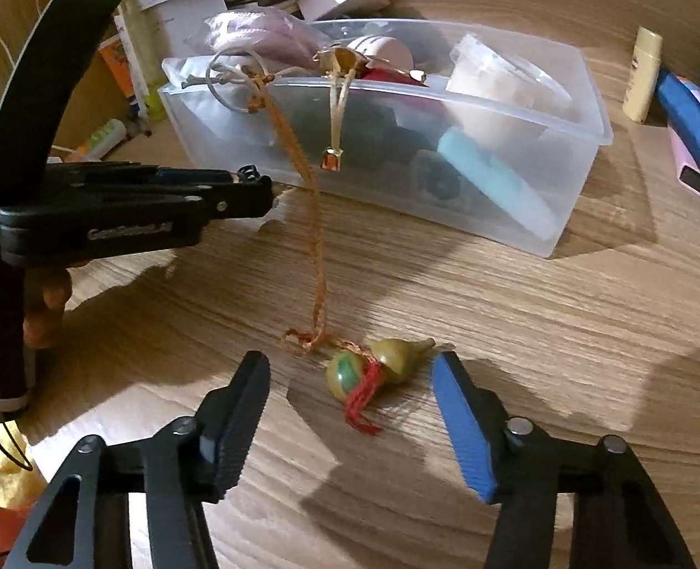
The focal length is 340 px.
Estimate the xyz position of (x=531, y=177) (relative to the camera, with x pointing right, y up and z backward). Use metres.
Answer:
(0.074, 0.043, -0.121)

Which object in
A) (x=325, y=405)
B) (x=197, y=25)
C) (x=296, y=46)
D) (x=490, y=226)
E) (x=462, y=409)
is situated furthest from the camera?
(x=197, y=25)

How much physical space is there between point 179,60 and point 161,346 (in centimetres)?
17.9

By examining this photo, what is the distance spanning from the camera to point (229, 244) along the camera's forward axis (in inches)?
7.29

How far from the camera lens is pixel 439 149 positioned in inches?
5.29

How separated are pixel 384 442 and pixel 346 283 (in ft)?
0.241

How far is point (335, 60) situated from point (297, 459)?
175 millimetres

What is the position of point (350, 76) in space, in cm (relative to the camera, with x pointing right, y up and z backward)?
(0.0, 8.7, -12.5)

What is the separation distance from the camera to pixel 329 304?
152 mm

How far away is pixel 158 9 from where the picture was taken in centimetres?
25.4

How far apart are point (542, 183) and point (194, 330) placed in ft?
0.558

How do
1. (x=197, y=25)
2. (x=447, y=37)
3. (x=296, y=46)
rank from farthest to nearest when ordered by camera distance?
(x=197, y=25) > (x=447, y=37) > (x=296, y=46)

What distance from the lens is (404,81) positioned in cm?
17.7

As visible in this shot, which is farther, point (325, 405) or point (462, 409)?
point (325, 405)

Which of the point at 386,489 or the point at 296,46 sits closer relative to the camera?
the point at 386,489

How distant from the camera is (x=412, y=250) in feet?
0.537

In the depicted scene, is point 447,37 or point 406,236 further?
point 447,37

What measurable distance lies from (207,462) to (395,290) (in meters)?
0.107

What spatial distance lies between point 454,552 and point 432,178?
153mm

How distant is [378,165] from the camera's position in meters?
0.160

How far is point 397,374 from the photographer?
0.377 feet

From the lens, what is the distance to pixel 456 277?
151 millimetres

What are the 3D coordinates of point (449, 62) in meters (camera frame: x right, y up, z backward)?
(0.081, 0.179, -0.227)
